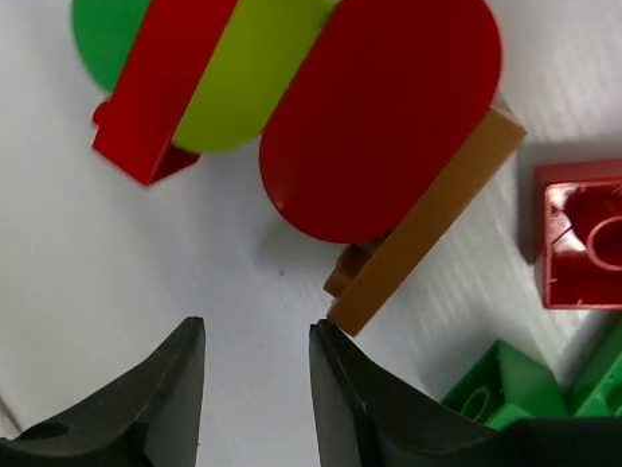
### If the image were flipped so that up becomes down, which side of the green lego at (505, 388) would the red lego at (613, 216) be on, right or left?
right

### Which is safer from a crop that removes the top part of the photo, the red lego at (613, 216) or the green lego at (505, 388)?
the green lego

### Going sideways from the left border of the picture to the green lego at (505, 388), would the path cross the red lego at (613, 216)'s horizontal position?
no

